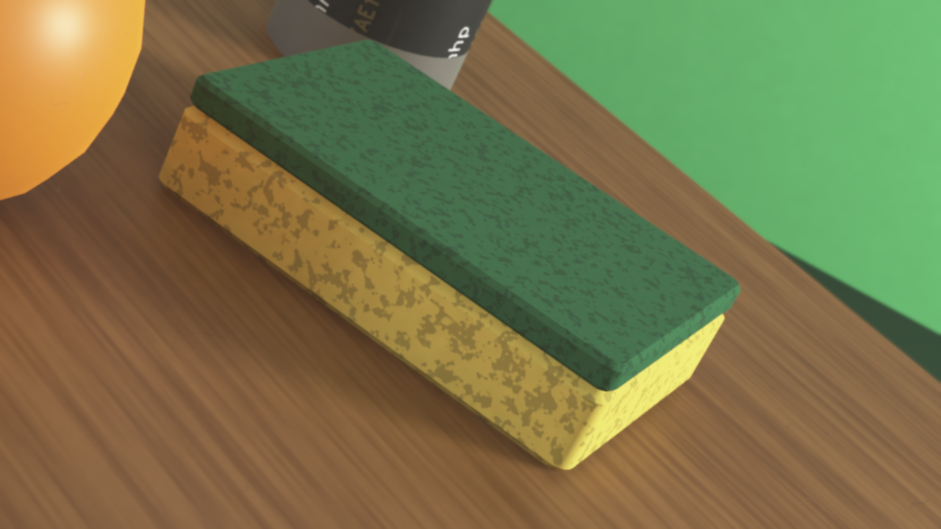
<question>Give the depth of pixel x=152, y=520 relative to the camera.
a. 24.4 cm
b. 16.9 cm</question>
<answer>a.</answer>
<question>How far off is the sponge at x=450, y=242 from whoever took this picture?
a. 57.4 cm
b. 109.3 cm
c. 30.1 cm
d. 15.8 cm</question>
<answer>c.</answer>
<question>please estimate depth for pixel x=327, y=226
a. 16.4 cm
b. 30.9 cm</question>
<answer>b.</answer>
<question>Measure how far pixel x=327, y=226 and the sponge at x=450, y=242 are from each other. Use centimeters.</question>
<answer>2.4 cm</answer>
